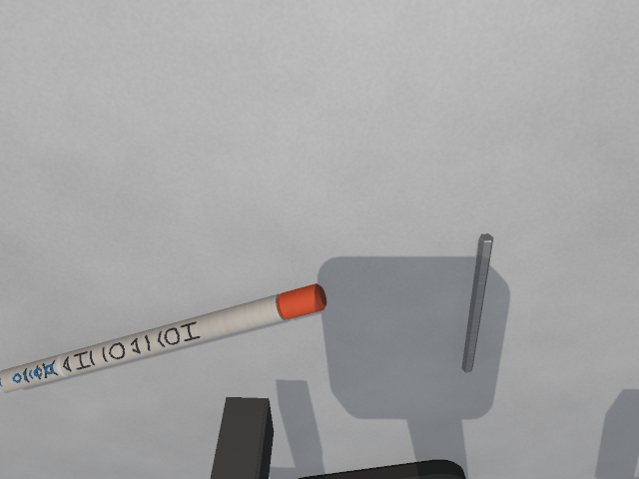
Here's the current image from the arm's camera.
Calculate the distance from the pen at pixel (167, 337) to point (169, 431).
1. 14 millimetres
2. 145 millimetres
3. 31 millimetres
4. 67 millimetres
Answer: 4. 67 millimetres
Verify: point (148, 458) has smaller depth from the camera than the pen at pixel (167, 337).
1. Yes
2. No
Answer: 2. No
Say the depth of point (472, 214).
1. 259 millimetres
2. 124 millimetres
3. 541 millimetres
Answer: 2. 124 millimetres
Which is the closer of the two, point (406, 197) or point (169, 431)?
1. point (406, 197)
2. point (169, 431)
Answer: 1. point (406, 197)
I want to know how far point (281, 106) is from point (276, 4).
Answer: 20 millimetres.
